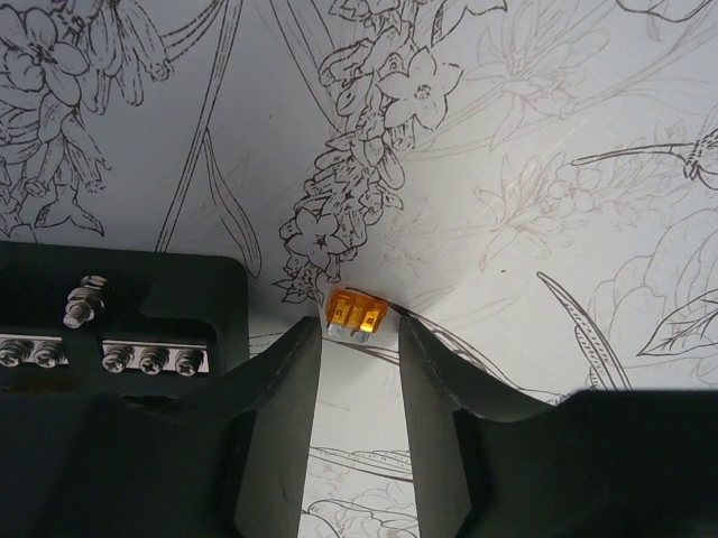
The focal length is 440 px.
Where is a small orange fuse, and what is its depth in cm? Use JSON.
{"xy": [355, 314], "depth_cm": 14.7}
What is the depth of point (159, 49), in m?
0.110
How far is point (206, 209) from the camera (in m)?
0.131
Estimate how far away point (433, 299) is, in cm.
14.8
